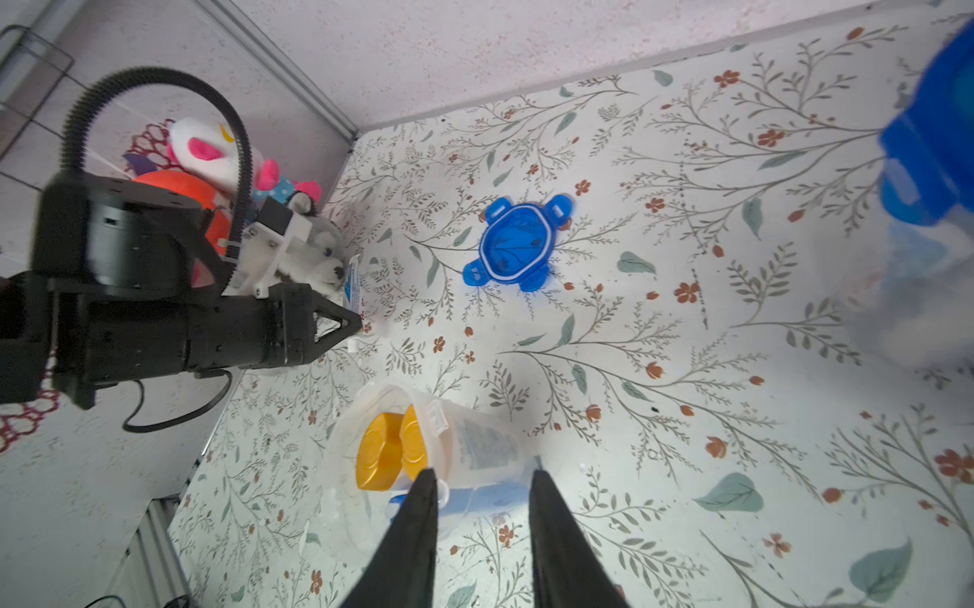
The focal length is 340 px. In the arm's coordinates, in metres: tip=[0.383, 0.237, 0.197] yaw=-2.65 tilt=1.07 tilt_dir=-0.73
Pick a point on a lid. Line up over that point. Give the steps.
Lid: pixel (380, 448)
Where the gripper would land: (626, 498)
Gap right in the picture: about -0.110 m
Gap up in the picture: about 0.023 m
Picture right, in the arm's axes = (cos(yaw), sin(yaw)) = (cos(-2.65), sin(-2.65)) = (-0.882, -0.472)
Picture up, in the arm's axes = (-sin(yaw), cos(yaw)) = (0.472, -0.882)
Move = gap right * picture right + gap up * picture up = -0.110 * (-0.882, -0.472) + 0.023 * (0.472, -0.882) = (0.108, 0.032) m
Goal = tip + move = (0.383, 0.237) + (0.108, 0.032) = (0.491, 0.269) m
Distance to move = sqrt(0.108^2 + 0.032^2) = 0.113 m
Lined up before the move (within 0.02 m)? 0.113 >= 0.02, so no
